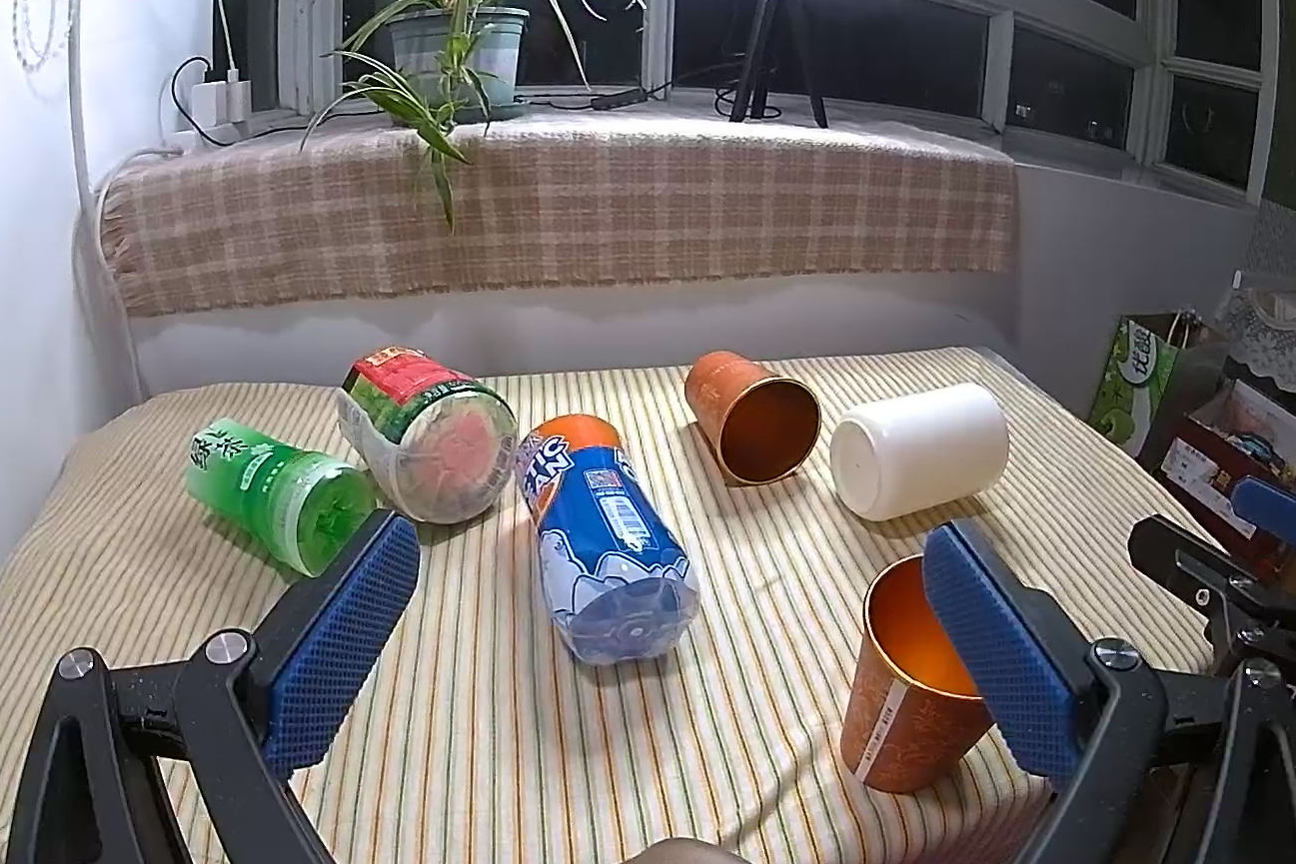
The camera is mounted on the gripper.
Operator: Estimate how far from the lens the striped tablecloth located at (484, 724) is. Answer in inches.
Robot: Its depth is about 8.3 inches.
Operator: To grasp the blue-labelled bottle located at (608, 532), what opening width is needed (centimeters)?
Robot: I'd put it at 5.7 centimeters.
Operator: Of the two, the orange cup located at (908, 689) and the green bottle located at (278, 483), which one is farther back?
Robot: The green bottle is further away.
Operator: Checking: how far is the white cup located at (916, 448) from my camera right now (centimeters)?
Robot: I'd say 31.3 centimeters.
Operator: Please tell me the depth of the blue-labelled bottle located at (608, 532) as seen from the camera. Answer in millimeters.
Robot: Roughly 240 millimeters.
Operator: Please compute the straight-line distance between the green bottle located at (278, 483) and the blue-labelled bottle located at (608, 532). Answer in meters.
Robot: About 0.166 meters, straight-line.
